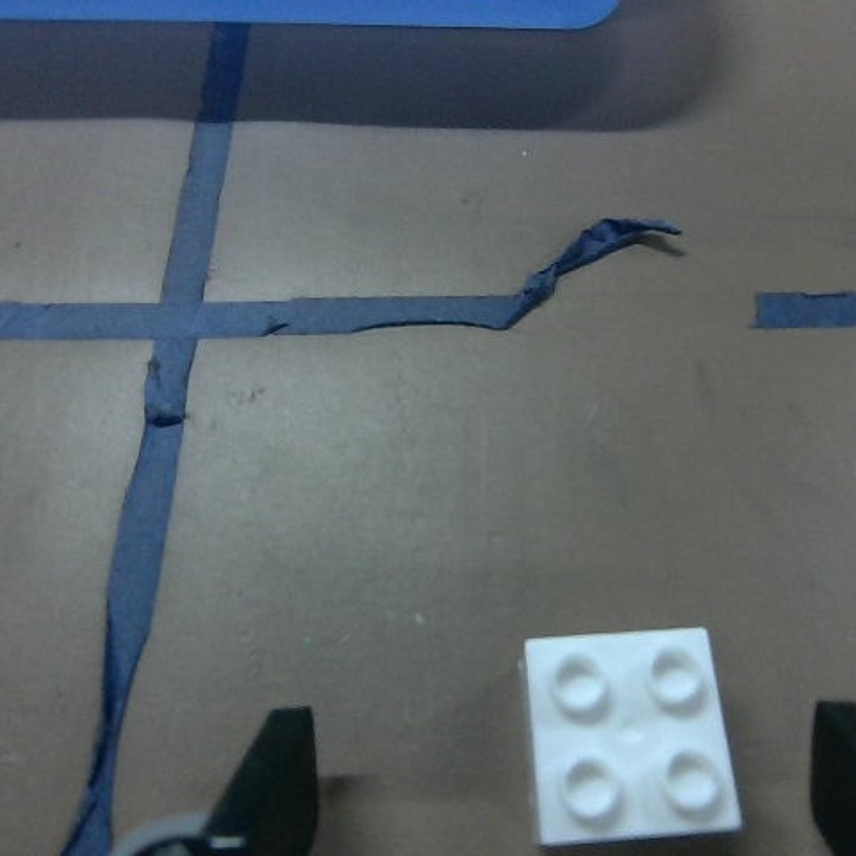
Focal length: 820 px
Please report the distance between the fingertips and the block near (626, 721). Distance is 2.9 centimetres.
